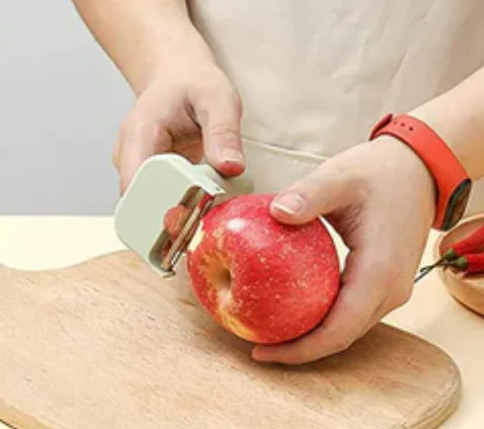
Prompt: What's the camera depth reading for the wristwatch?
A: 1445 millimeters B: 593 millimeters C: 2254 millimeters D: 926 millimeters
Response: D: 926 millimeters

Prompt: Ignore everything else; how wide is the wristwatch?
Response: 15 millimeters

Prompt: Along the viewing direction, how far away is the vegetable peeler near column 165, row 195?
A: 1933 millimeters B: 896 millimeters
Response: B: 896 millimeters

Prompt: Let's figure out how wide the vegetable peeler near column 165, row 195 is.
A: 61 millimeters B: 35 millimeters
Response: A: 61 millimeters

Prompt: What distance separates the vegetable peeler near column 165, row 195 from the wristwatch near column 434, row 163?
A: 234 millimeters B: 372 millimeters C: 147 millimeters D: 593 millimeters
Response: C: 147 millimeters

